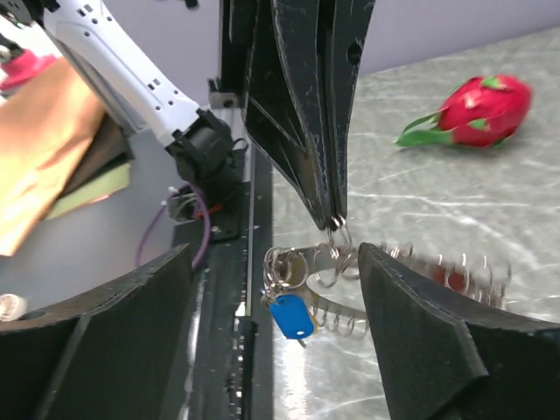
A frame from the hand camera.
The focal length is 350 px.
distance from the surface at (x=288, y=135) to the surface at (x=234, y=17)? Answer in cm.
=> 5.8 centimetres
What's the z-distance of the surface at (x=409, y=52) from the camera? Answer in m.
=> 0.705 metres
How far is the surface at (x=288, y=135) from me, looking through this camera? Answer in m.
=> 0.172 metres
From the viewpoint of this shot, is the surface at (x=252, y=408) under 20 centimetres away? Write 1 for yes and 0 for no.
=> 0
